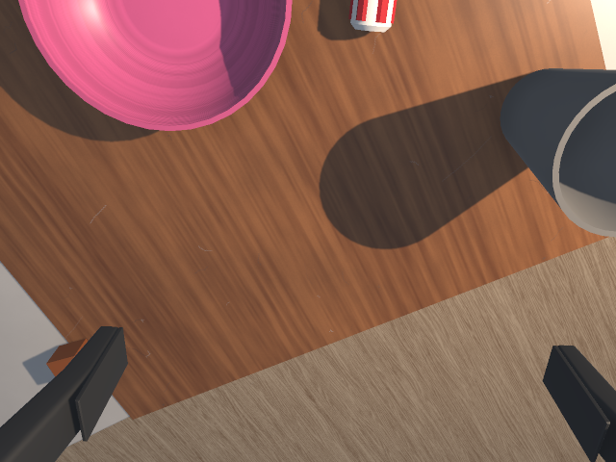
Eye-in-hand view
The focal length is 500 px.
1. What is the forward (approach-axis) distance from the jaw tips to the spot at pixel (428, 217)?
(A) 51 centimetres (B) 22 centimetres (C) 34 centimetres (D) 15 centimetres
(B)
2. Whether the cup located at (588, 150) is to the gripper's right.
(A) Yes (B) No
(A)
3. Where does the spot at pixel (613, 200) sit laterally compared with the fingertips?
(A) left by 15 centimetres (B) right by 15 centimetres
(B)
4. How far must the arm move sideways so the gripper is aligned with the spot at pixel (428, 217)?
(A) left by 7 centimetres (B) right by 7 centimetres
(B)
